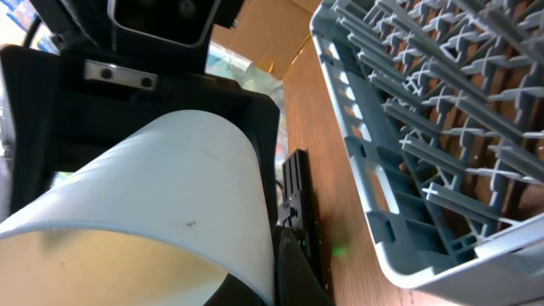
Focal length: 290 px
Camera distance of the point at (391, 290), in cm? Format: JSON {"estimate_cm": 31.9}
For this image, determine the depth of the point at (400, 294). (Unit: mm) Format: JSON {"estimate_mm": 308}
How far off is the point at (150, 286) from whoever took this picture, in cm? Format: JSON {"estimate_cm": 11.6}
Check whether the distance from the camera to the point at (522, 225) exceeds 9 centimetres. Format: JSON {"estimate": true}
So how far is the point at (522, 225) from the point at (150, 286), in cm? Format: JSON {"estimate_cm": 18.9}
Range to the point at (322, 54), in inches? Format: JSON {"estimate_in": 18.3}
